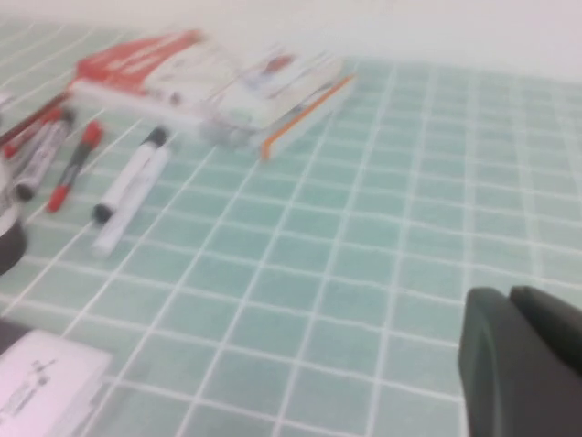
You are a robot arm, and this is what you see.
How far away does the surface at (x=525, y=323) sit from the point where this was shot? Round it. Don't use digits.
Ten centimetres
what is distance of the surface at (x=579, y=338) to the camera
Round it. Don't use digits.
Nine centimetres
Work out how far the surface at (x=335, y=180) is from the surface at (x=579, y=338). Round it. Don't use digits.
Forty-two centimetres
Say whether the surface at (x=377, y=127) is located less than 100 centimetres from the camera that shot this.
Yes
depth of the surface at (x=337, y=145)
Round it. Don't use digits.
Fifty-six centimetres
